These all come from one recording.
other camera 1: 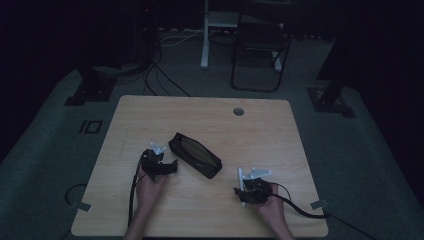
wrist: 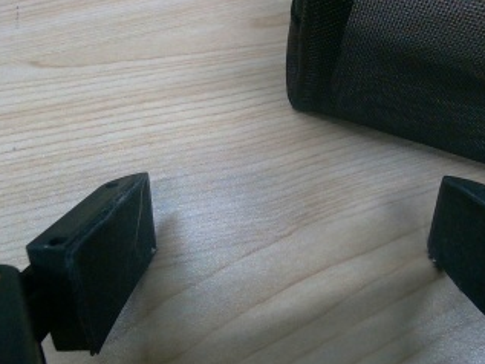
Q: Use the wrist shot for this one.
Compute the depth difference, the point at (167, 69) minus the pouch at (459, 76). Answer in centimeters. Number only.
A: 4.7
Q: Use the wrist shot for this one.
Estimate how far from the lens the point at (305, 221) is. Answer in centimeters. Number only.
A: 10.6
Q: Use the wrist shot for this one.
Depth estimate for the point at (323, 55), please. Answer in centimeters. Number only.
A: 9.8
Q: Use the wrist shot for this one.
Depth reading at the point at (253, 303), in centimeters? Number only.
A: 9.6
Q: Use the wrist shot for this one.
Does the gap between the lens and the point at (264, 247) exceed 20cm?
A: No.
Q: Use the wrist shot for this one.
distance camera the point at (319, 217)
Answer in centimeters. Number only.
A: 10.6
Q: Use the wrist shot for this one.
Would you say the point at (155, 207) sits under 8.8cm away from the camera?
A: No.
